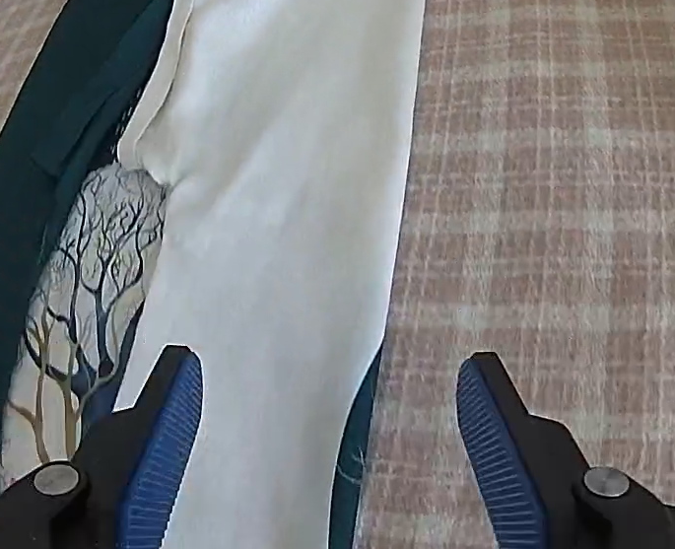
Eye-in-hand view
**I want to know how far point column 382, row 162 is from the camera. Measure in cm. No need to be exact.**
26 cm.

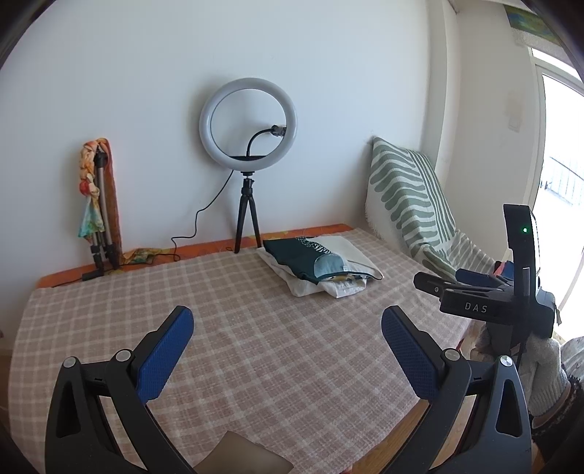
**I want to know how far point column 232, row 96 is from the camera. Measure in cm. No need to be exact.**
49 cm.

